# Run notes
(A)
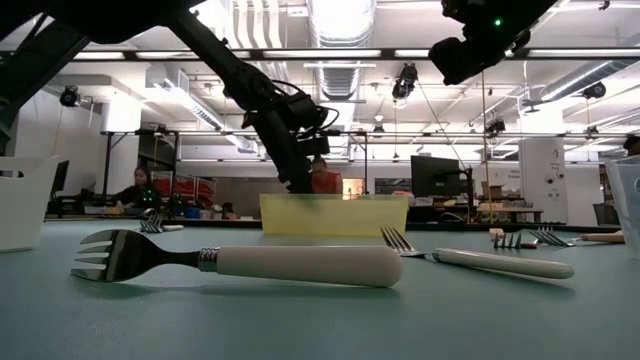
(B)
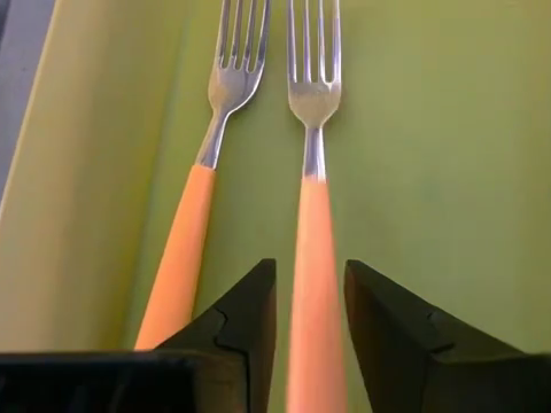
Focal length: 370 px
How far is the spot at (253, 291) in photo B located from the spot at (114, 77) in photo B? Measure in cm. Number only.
10.2
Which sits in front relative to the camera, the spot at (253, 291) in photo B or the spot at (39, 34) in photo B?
spot at (253, 291) in photo B
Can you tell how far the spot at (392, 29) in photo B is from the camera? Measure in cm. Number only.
16.3
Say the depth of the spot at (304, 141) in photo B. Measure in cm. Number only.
15.7
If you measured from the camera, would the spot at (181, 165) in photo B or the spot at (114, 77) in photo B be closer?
spot at (114, 77) in photo B
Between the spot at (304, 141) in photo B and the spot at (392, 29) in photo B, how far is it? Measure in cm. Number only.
6.4
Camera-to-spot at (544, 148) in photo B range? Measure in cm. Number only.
14.4
